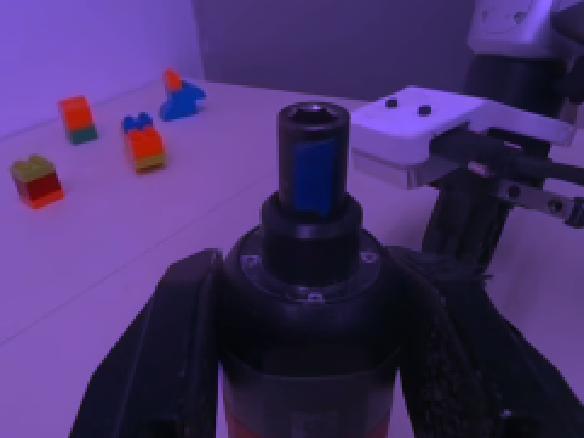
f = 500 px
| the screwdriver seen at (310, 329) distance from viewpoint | 7.6 cm |
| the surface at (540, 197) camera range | 20.5 cm |
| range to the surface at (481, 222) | 24.4 cm |
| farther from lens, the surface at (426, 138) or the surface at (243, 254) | the surface at (426, 138) |
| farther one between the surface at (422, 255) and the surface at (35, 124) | the surface at (35, 124) |
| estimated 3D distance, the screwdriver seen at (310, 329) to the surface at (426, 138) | 13.3 cm |
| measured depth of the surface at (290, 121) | 7.2 cm |
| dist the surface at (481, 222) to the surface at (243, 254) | 18.6 cm |
